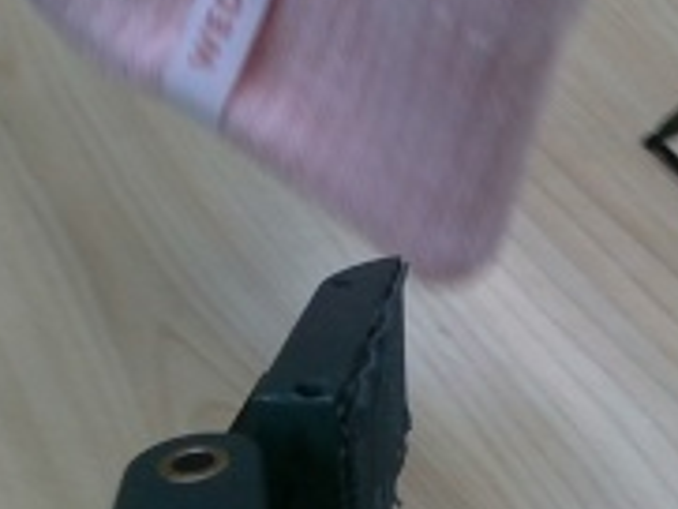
* **more distant: pixel (552, 316) or pixel (634, 87):** pixel (634, 87)
* **farther item, pixel (627, 480) vs pixel (28, 58):** pixel (28, 58)
* **range pixel (634, 87) to pixel (518, 436):** 14.0cm
* **far object pixel (518, 436) vs pixel (65, 147):** pixel (65, 147)
* **pixel (297, 293) camera depth:** 24.8cm
* **real distance pixel (297, 293) to pixel (65, 147):** 10.7cm
